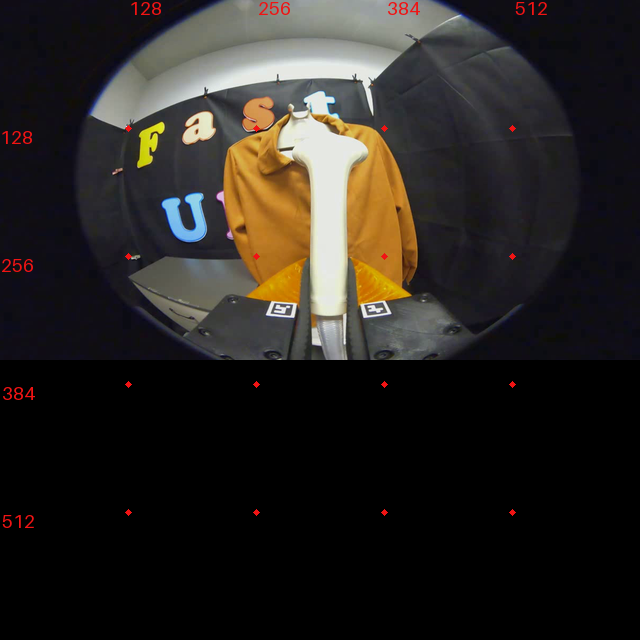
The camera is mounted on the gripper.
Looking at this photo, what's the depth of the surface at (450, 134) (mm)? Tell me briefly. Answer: Approximately 546 millimetres.
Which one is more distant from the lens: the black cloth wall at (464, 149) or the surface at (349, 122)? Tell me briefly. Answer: The farther one is the surface at (349, 122).
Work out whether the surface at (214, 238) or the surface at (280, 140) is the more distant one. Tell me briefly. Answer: The surface at (214, 238) is more distant.
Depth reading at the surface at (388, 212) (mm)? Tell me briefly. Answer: The camera is 392 millimetres from the surface at (388, 212).
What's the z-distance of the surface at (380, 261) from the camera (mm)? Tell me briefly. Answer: About 364 millimetres from the camera.
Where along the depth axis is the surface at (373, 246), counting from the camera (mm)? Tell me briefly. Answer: Somewhere near 370 millimetres.
